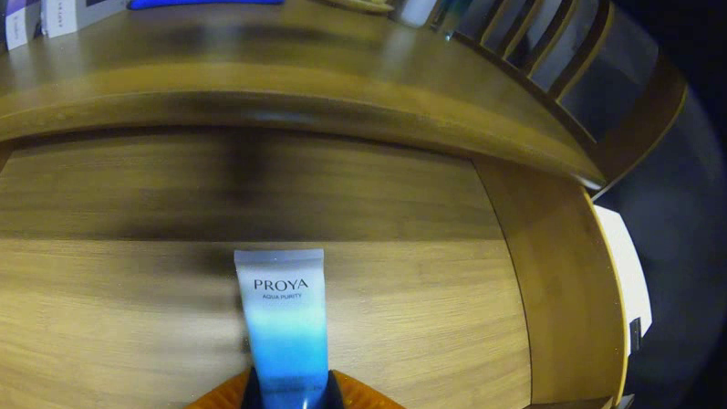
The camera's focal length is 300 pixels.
How much distance separates the camera from point (146, 351)? (Unit: inches) Digits only.

4.4

Checking: how far is the squeeze tube at (285, 339) from my camera right now? (Unit: inches) Digits only.

4.3

In terms of distance from the camera, by what margin does point (231, 211) exceed the overhanging brown wooden countertop at (247, 83)? (Unit: inches) Digits only.

3.5

Between point (477, 64) and the open wooden drawer at (85, 339), which is further from where the shot was taken?

point (477, 64)

Range to point (126, 90)? (Unit: inches) Digits only.

3.0

What is the depth value of point (305, 32)? (Unit: inches) Digits only.

6.1

